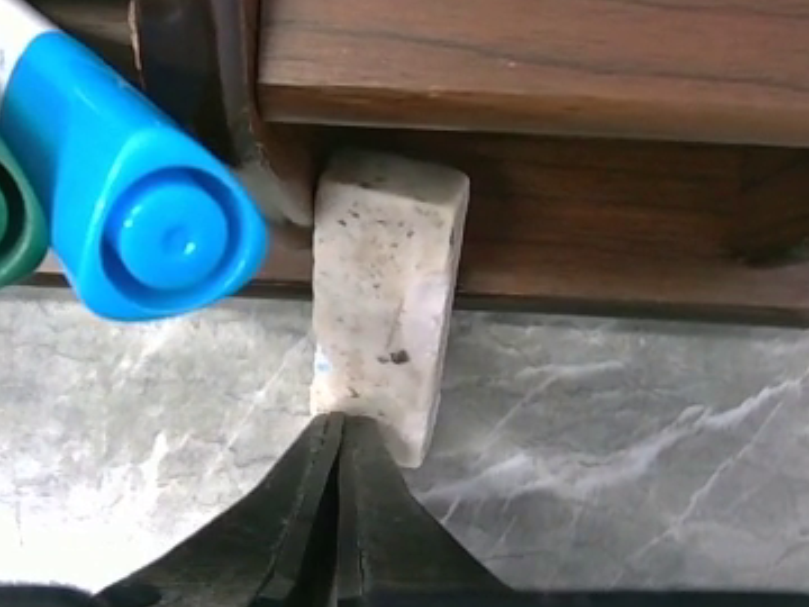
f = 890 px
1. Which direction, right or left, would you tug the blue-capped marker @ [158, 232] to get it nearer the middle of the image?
right
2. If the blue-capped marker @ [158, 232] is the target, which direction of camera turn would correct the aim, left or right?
left
